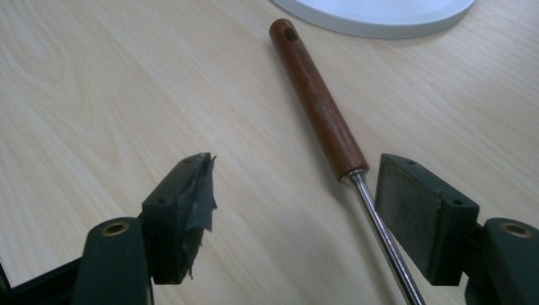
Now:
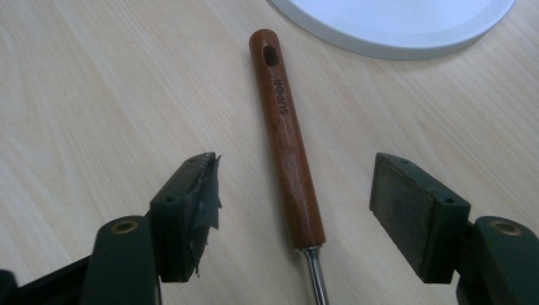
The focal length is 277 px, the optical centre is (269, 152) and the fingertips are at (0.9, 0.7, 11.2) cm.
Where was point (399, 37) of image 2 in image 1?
[394, 18]
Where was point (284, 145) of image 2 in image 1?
[315, 94]
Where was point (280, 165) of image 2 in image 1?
[314, 111]
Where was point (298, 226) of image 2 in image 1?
[339, 157]
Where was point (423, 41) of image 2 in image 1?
[414, 20]
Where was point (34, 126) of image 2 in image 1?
[87, 109]
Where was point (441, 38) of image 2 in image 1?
[429, 17]
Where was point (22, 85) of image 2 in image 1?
[76, 80]
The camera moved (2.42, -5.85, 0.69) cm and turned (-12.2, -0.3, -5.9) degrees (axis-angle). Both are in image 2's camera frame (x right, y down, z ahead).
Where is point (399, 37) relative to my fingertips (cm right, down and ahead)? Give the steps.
In image 1: (394, 18)
Lens distortion: small
With the camera's turn undone = (394, 18) rotated by (12.2, 0.3, 5.9) degrees = (431, -48)
Parallax in y = -48 - 37 = -85 px
Pixels from centre = -48 - 152 = -200 px
Depth = (focal length × move down - pixels from centre × move ahead) / parallax = (277 × (-5.85) - (-200) × 0.69) / (-85) = (-1620.45 - (-138)) / (-85) = -1482.45 / (-85) = 17.4 cm
Right of the camera ≈ 8.3 cm
Down from the camera ≈ -7.3 cm
From the fingertips = (right, down, depth) - fingertips = (8.3, -7.3, 17.4) - (0.9, 0.7, 11.2) = (7.4, -8.0, 6.2) cm
Would the fingertips close on that exact spot? no
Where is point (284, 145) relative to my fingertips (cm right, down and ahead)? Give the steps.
In image 1: (315, 94)
Lens distortion: small
With the camera's turn undone = (315, 94) rotated by (12.2, 0.3, 5.9) degrees = (329, 34)
Parallax in y = 34 - 145 = -111 px
Pixels from centre = 34 - 152 = -118 px
Depth = (focal length × move down - pixels from centre × move ahead) / parallax = (277 × (-5.85) - (-118) × 0.69) / (-111) = (-1620.45 - (-81.42)) / (-111) = -1539.03 / (-111) = 13.9 cm
Right of the camera = (x - centre x) × depth / focal length = (284 - 269) × 13.9 / 277 = 0.8 cm
Down from the camera = (y - centre y) × depth / focal length = (145 - 152) × 13.9 / 277 = -0.4 cm
From the fingertips = (right, down, depth) - fingertips = (0.8, -0.4, 13.9) - (0.9, 0.7, 11.2) = (-0.1, -1.1, 2.7) cm
Would the fingertips close on that exact spot? no
